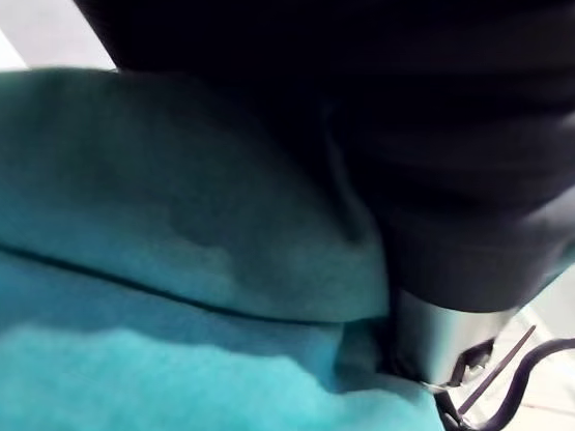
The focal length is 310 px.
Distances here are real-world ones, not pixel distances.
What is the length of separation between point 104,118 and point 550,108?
0.11 m

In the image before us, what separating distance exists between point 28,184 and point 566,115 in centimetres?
12.2

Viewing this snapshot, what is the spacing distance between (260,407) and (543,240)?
8.1cm

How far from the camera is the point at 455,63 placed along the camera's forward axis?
0.05 m

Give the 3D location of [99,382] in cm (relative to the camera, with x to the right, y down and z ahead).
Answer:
(-4.8, 4.3, 8.1)

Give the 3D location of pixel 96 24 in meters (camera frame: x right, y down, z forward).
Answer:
(-0.057, -0.057, 0.101)

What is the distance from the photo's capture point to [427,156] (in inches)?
2.53

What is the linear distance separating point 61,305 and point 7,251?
2.2cm

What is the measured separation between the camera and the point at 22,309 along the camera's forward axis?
0.09 meters

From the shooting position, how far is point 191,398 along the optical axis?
82mm

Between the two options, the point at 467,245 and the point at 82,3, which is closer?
the point at 467,245

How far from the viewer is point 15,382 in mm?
77

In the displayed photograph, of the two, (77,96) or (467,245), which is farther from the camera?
(77,96)

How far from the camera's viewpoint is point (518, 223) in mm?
65

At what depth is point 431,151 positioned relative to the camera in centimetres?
6.3

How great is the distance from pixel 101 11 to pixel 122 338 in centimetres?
9.0

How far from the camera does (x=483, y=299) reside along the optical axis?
81 millimetres

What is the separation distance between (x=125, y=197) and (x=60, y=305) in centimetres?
3.5

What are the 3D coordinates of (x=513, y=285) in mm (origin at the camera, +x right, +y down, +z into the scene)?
(58, 18, 77)

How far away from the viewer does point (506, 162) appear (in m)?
0.06
